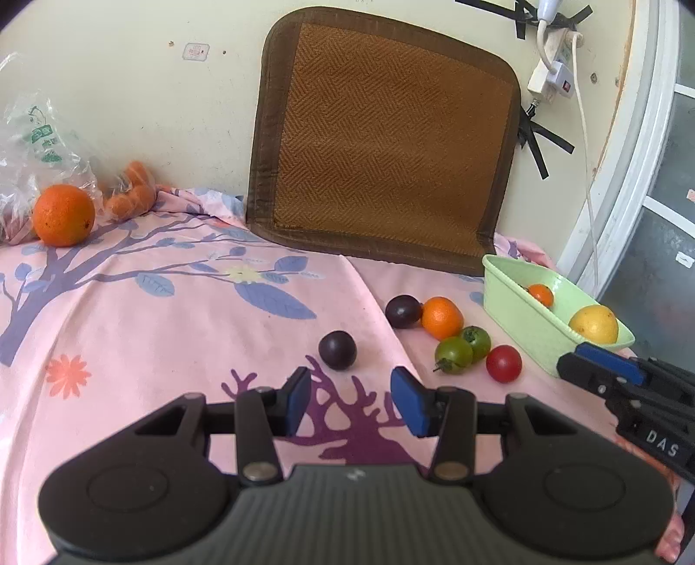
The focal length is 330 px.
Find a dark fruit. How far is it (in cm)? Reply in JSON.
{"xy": [336, 348], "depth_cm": 19.2}
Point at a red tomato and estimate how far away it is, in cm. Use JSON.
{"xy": [503, 363], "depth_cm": 22.4}
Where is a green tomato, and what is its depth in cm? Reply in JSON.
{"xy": [476, 336], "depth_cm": 23.5}
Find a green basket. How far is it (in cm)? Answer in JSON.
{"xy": [541, 332], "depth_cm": 25.9}
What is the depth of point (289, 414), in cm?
10.1
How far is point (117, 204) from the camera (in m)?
0.291
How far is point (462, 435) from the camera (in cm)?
7.3
